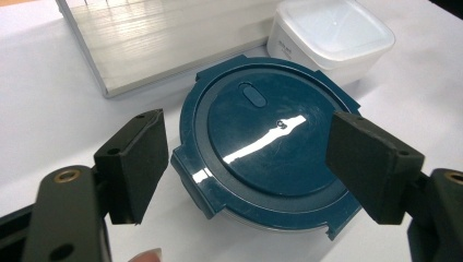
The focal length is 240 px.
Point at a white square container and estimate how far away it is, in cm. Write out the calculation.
Location: (329, 35)
Endpoints: (276, 13), (379, 56)
Size in pixels = √((379 - 276)² + (56 - 13)²) = 112 px
True size ≈ 12.4 cm
Distance from the camera = focal length · true size / size in pixels = 240 · 12.4 / 112 = 26.6 cm
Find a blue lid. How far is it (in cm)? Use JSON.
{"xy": [261, 105], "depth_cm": 18.0}
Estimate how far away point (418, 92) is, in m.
0.326
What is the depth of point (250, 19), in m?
0.335
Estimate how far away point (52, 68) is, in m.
0.259
